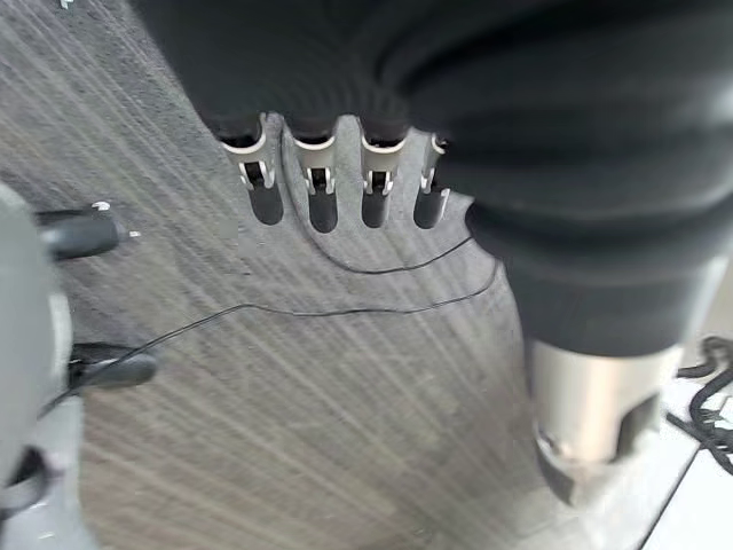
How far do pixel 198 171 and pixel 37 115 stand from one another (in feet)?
0.710

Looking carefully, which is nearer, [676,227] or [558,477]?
[676,227]

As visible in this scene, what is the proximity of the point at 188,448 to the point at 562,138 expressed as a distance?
84.7cm

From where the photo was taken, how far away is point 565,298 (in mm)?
87

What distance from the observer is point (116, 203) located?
570 millimetres

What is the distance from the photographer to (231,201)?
650mm

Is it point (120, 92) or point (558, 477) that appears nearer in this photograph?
point (558, 477)

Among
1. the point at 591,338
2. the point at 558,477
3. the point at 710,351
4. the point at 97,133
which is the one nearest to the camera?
the point at 591,338

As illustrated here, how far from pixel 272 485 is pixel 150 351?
0.446 m

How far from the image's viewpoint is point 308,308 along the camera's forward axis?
31.34 inches

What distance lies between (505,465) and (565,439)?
164.5 centimetres

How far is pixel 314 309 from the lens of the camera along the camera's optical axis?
80.4 centimetres

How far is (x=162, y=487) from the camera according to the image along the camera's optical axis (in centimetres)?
71.8

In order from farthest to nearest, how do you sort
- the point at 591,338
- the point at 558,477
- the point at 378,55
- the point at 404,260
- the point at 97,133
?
the point at 404,260 > the point at 97,133 > the point at 558,477 > the point at 591,338 > the point at 378,55

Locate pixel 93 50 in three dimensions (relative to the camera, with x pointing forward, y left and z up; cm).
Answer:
(50.8, 40.8, 35.8)

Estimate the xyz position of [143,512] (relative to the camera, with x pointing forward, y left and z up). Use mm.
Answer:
(712, 462, -435)

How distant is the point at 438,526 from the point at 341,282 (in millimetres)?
1074

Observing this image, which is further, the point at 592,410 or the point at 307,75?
the point at 592,410

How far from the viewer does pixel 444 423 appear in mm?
1194

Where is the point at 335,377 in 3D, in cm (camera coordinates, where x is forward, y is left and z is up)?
(88.4, 9.6, -20.3)

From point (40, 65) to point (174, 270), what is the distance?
13.16 inches

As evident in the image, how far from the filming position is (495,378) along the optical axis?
1306 millimetres

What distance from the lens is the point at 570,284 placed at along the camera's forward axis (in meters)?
0.083
